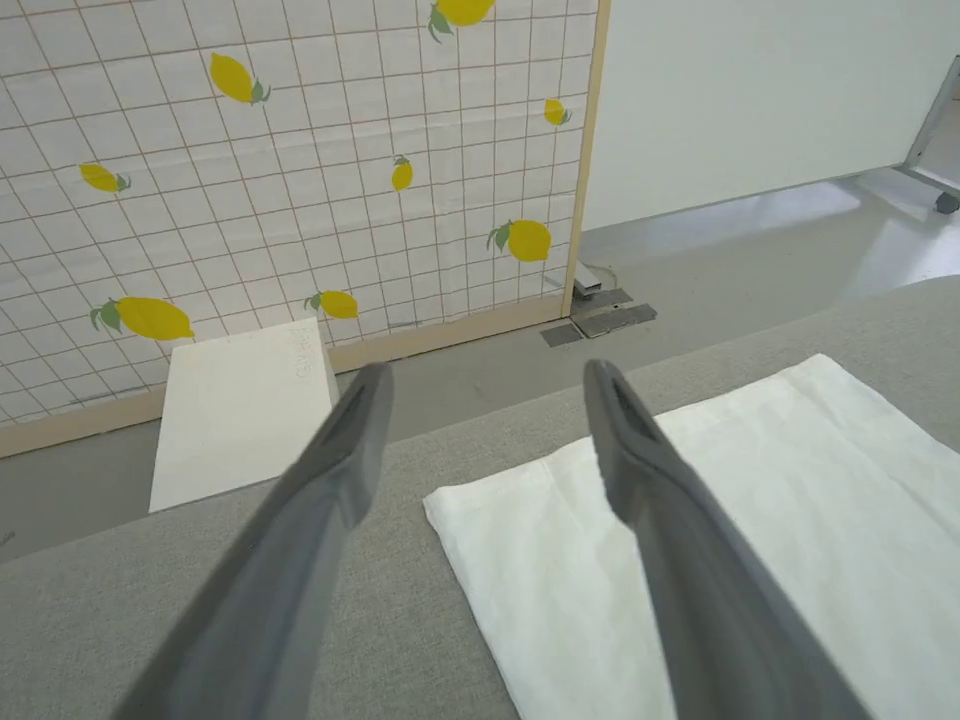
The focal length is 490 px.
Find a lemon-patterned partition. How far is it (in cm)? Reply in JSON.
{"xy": [182, 180], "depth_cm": 60.0}
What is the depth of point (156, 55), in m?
0.513
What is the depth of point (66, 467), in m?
0.774
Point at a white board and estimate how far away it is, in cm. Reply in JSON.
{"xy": [240, 410], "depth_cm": 66.3}
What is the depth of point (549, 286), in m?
0.921
